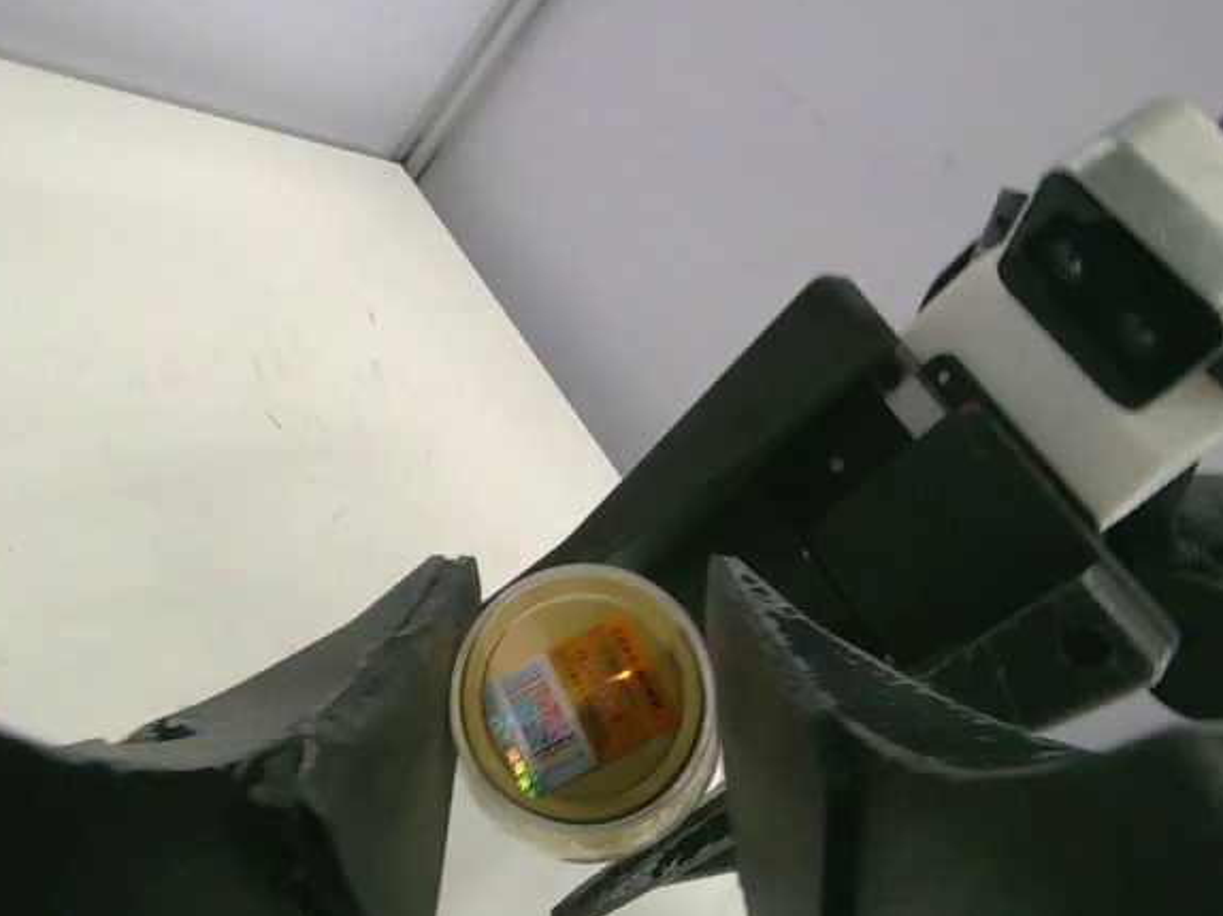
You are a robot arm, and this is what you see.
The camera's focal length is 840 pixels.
**Question:** Quick check: width of the orange label @ x=604, y=667?
**Answer:** 13 millimeters

**Question:** Tell me the distance from the viewpoint to the orange label @ x=604, y=667.
**Answer:** 124 millimeters

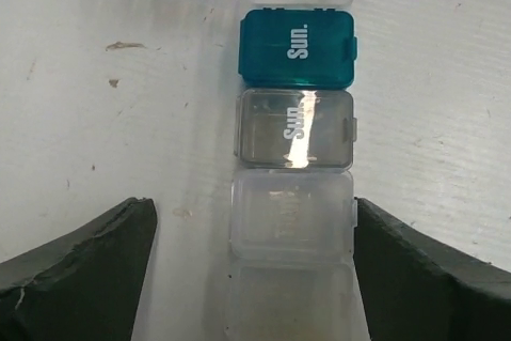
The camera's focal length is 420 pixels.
**Question:** Quick check: width of the teal-blue cube @ x=289, y=47?
**Answer:** 28 millimeters

**Question:** Tell me the distance from the viewpoint to the teal-blue cube @ x=289, y=47.
**Answer:** 144 millimeters

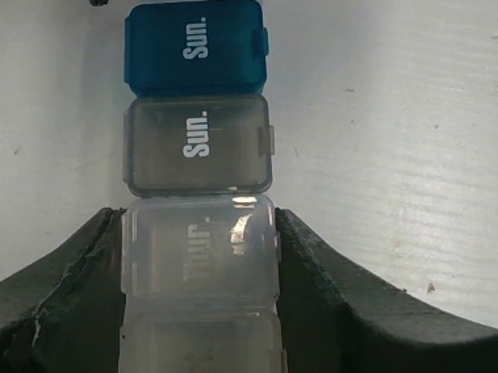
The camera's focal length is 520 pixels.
**Question:** Quick check: width of the blue cube @ x=188, y=49?
**Answer:** 27 millimeters

**Question:** Tell me the distance from the viewpoint to the blue cube @ x=188, y=49.
**Answer:** 142 millimeters

